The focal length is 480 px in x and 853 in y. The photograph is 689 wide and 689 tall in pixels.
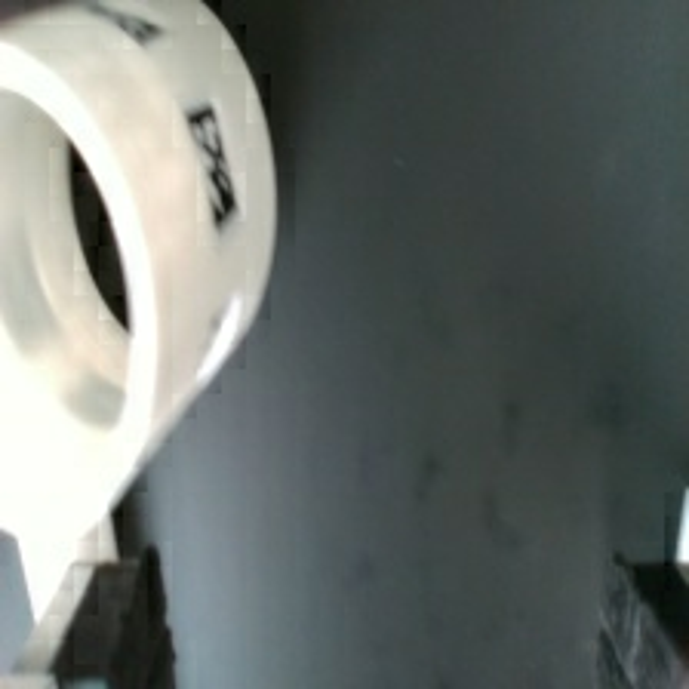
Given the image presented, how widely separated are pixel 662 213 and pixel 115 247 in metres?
0.232

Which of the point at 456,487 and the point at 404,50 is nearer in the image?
the point at 404,50

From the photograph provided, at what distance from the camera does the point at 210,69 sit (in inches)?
6.43

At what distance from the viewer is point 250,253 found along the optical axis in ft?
0.577

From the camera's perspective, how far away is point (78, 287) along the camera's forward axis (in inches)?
7.61

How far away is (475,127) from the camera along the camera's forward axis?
0.656ft

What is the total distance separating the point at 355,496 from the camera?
22.6 cm

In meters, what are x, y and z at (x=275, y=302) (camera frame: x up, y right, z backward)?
(0.009, -0.032, -0.211)

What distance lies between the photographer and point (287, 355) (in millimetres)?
215

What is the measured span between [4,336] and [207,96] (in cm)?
7.4

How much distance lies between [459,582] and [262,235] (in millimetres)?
132

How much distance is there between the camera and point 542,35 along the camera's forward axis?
0.194m

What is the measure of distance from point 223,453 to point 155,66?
0.371 ft

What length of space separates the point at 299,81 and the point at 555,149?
0.349ft

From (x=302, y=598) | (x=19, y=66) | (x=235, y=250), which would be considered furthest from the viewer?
(x=302, y=598)

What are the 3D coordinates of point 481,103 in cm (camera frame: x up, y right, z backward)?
(5.4, 5.4, -19.8)

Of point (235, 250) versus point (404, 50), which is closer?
point (235, 250)

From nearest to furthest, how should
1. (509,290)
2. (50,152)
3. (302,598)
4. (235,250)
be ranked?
(235,250)
(50,152)
(509,290)
(302,598)

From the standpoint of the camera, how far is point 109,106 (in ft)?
0.367

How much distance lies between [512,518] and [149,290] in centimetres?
17.9

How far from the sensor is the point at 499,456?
8.81 inches

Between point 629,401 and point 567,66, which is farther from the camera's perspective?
point 629,401

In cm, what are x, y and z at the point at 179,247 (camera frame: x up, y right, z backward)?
(1.3, -4.3, -12.3)
